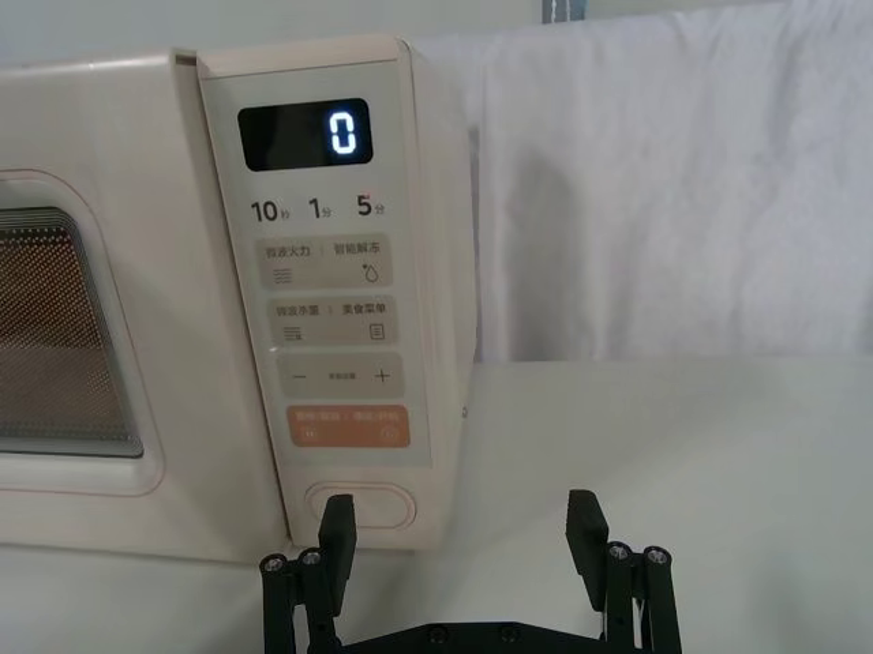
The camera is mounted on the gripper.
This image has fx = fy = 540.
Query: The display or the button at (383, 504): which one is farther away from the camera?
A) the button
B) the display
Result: A) the button
